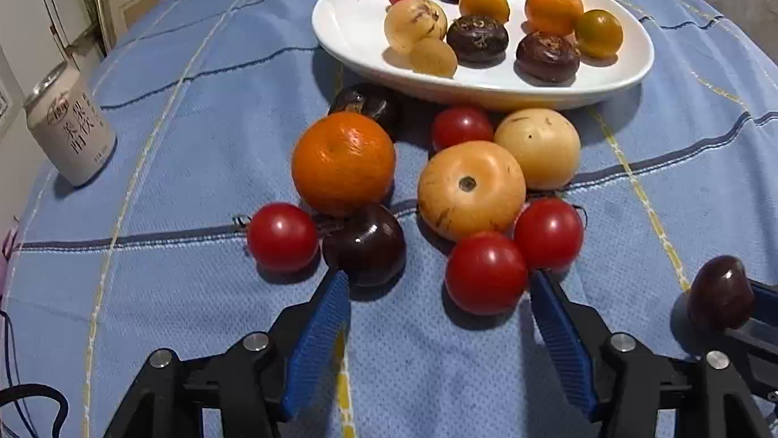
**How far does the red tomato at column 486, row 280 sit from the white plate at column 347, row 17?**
224 mm

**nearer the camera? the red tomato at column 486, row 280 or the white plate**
The red tomato

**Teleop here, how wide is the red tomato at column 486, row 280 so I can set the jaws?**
29 mm

